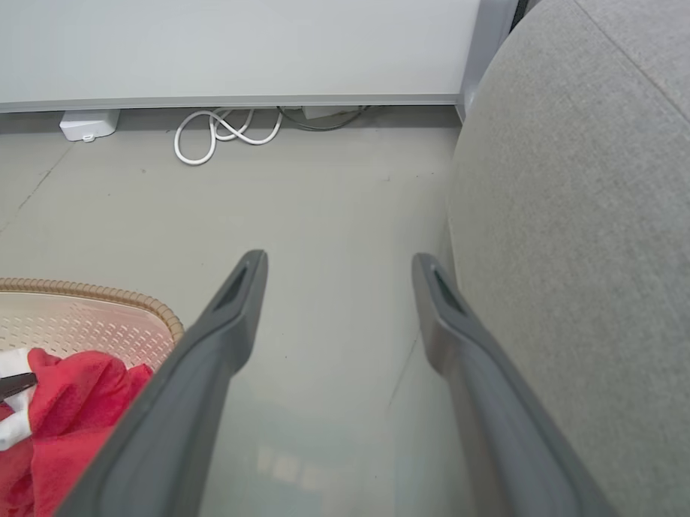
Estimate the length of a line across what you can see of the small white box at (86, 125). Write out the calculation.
Real span ~ 10.1 cm
Endpoints: (59, 126), (116, 125)
Span in pixels = sqrt((116 - 59)**2 + (126 - 125)**2) = 57 px
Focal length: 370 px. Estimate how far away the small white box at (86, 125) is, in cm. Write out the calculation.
Depth = focal length * real span / span in pixels = 370 * 10.1 / 57 = 65.6 cm
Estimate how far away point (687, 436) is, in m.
0.106
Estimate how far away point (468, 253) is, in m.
0.312
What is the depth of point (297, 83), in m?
0.615
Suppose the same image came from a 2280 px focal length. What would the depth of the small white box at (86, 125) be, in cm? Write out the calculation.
Depth = focal length * real span / span in pixels = 2280 * 10.1 / 57 = 404.0 cm
